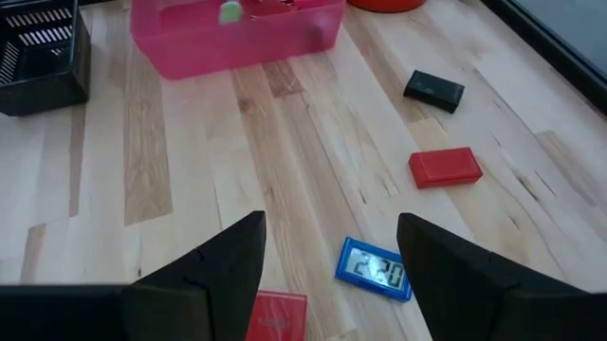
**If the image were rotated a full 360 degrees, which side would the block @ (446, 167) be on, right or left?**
Right.

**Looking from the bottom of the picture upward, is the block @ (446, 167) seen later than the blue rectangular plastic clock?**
Yes.

